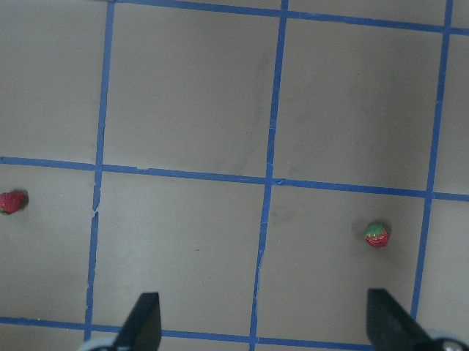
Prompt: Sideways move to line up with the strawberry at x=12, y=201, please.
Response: For the strawberry at x=12, y=201: 32.0 cm to the left.

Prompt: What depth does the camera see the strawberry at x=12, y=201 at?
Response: Maybe 46.2 cm.

